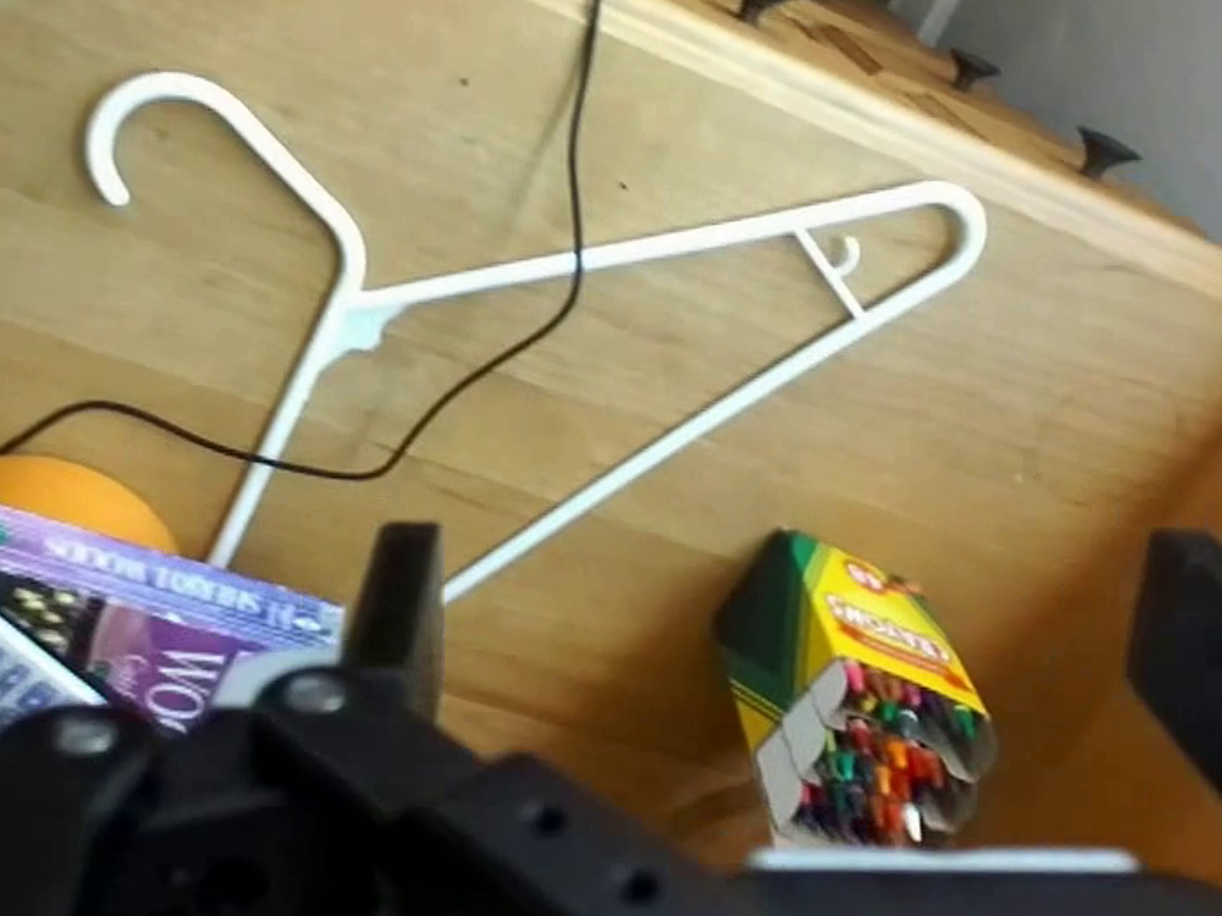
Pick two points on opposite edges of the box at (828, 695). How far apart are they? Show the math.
Real span ≈ 9.1 cm
Edge pixels: (741, 720), (958, 660)
Span in the image = √((958 - 741)² + (720 - 660)²) = 225 px
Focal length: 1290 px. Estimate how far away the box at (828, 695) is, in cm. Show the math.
Depth = focal length × real span / span in the image = 1290 × 9.1 / 225 = 52.2 cm
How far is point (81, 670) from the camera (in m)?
0.450
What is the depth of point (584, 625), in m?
0.565
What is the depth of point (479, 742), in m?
0.593
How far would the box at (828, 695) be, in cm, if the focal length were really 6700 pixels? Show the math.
Depth = focal length × real span / span in the image = 6700 × 9.1 / 225 = 271.0 cm
